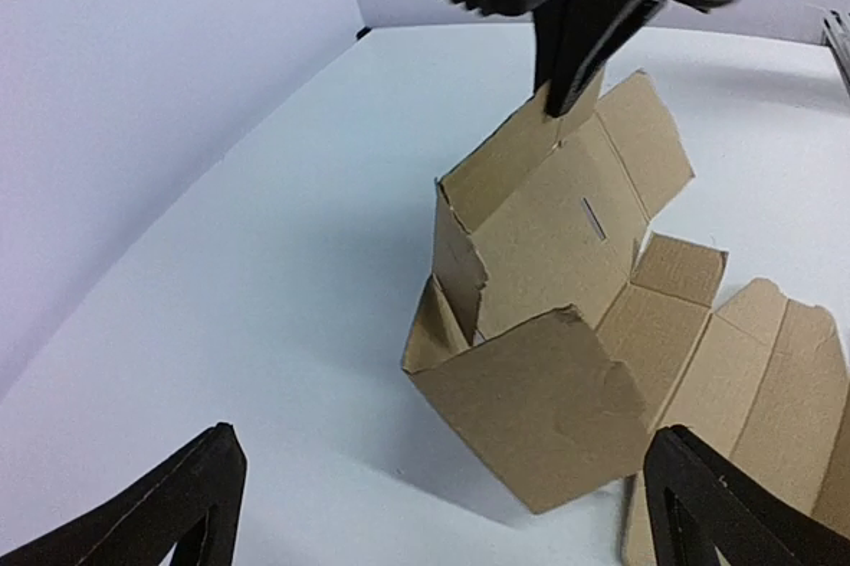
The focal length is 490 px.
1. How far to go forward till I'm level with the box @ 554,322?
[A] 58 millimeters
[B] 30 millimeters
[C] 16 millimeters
[A] 58 millimeters
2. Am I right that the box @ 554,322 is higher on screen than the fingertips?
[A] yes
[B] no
[A] yes
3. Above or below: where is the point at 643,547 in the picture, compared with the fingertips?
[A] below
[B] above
[A] below
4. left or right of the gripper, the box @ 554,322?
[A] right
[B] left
[A] right
